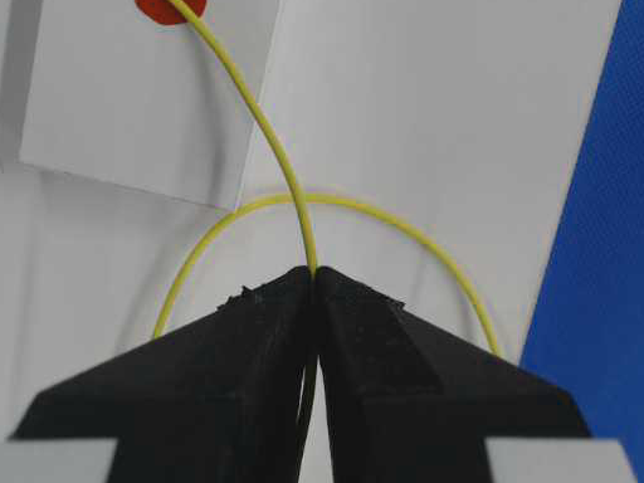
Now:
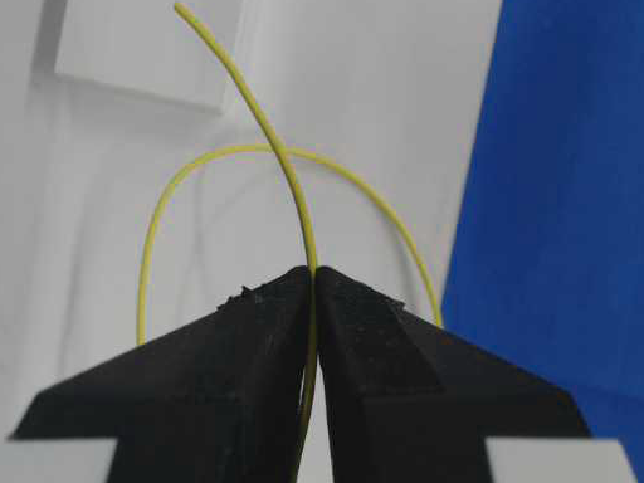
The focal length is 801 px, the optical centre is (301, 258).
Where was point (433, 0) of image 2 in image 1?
[531, 34]
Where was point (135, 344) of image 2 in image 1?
hidden
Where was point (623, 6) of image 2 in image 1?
out of view
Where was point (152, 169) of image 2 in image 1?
[155, 257]
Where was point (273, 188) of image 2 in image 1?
hidden
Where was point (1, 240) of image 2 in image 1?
out of view
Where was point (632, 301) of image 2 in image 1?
out of view
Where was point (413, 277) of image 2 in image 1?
hidden
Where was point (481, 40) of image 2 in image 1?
[590, 88]
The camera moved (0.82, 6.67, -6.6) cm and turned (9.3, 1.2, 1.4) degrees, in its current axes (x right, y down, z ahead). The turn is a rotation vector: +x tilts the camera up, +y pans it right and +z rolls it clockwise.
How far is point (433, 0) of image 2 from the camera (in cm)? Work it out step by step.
Same point in image 1: (531, 34)
Lens distortion: small
With the camera's turn undone = (531, 34) rotated by (-9.3, -1.2, -1.4) degrees = (502, 165)
Disparity in y = 165 - 0 = 165 px
Pixels from centre = 165 - 258 = -93 px
Depth = (focal length * move down - pixels from centre * move ahead) / disparity = (801 * 6.67 - (-93) * (-6.6)) / 165 = (5342.67 - 613.8) / 165 = 4728.87 / 165 = 28.7 cm
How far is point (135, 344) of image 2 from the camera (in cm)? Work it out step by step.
Same point in image 1: hidden, so can't triangulate
Estimated depth ~ 28.3 cm
